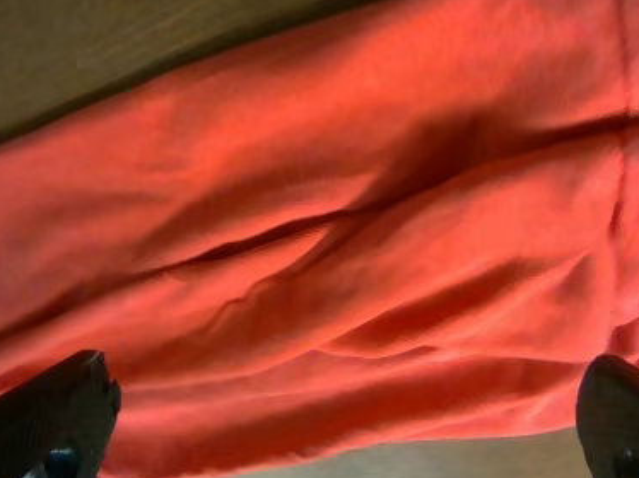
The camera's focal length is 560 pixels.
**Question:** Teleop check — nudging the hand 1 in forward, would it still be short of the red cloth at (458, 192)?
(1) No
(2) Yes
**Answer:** (2) Yes

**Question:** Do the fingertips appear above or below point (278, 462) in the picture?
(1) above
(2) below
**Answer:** (1) above

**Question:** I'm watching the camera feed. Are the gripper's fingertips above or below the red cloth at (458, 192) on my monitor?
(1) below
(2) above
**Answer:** (1) below

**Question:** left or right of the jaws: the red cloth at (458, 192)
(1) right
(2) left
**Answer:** (1) right

